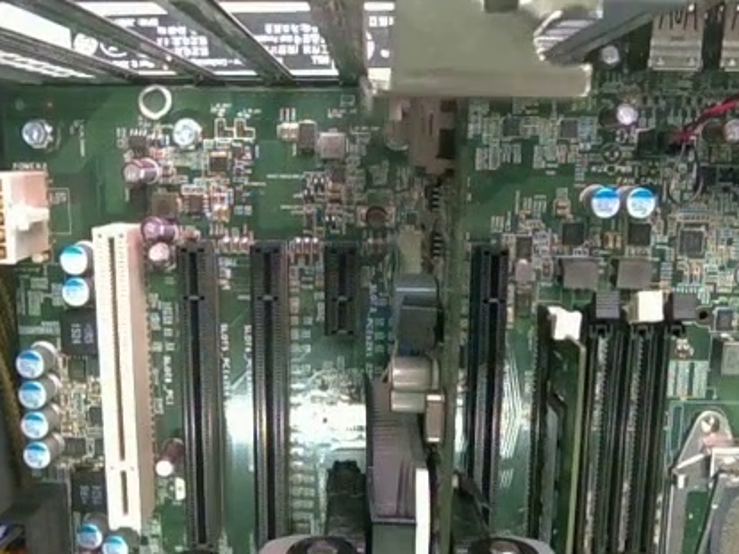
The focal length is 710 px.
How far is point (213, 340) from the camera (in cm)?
20.1
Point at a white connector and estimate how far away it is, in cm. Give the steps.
Position in the image: (24, 192)
Edge pixels: (4, 172), (10, 263)
Apparent size = √((10 - 4)² + (263 - 172)²) = 91 px
Physical size ≈ 2.3 cm
Distance = focal length × physical size / apparent size = 710 × 2.3 / 91 = 17.9 cm
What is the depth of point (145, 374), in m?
0.202
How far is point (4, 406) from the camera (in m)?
0.204
